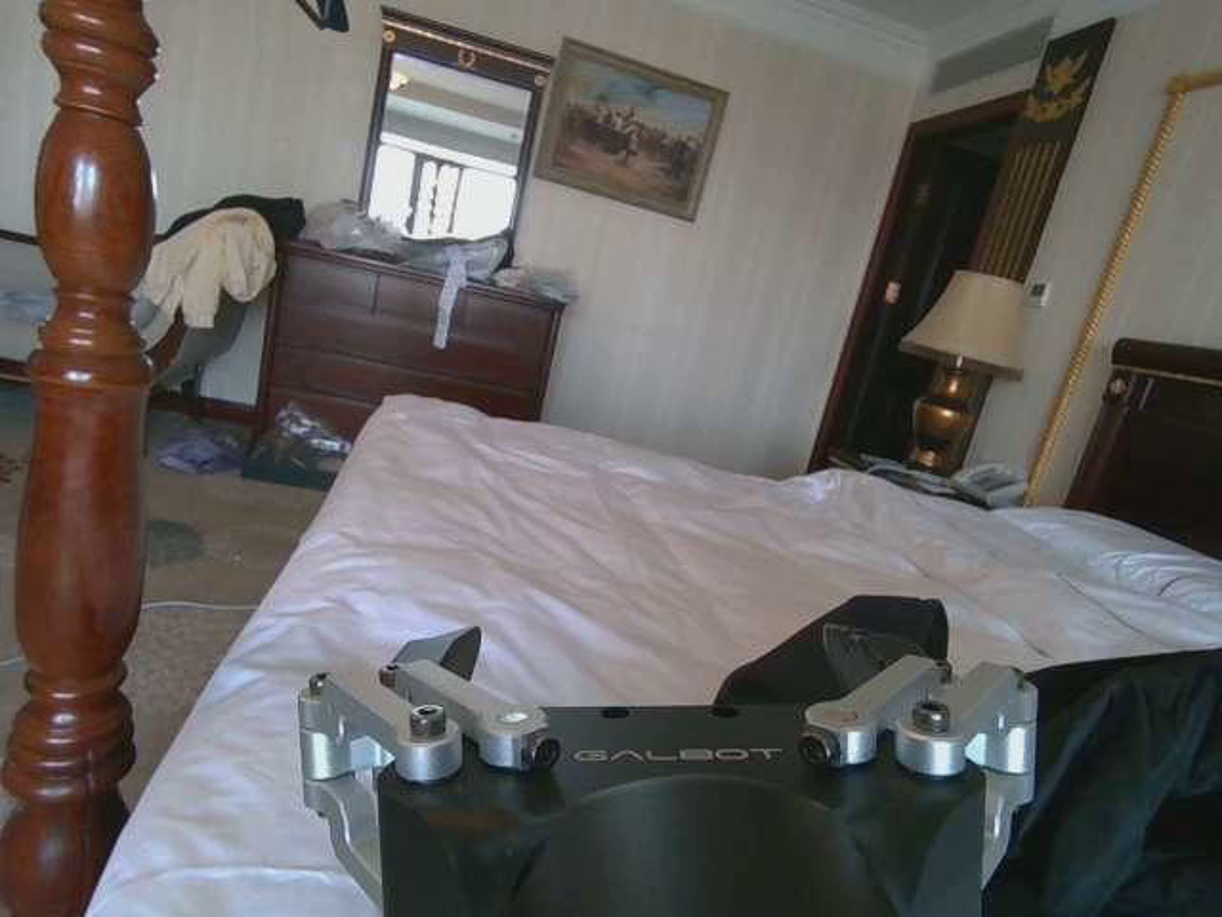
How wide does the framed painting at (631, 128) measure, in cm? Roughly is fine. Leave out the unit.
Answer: 80
